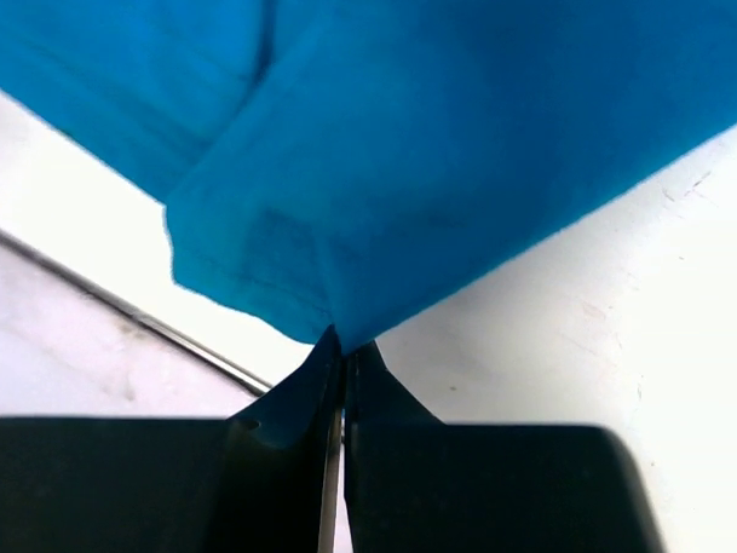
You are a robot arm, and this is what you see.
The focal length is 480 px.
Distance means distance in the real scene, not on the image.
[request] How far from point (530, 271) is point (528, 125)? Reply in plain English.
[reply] ~2.1 in
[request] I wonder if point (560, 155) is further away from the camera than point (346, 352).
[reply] no
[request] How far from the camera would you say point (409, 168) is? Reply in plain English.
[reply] Roughly 4.1 in.
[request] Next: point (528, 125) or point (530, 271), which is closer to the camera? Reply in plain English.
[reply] It's point (528, 125).
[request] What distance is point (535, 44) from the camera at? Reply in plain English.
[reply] Point (535, 44) sits about 3.3 in away.
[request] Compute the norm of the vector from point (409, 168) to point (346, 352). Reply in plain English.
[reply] Just about 1.8 in.
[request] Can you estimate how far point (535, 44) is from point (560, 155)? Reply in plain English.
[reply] It comes to 0.9 in.
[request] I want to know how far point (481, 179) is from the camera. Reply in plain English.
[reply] Around 3.9 in.
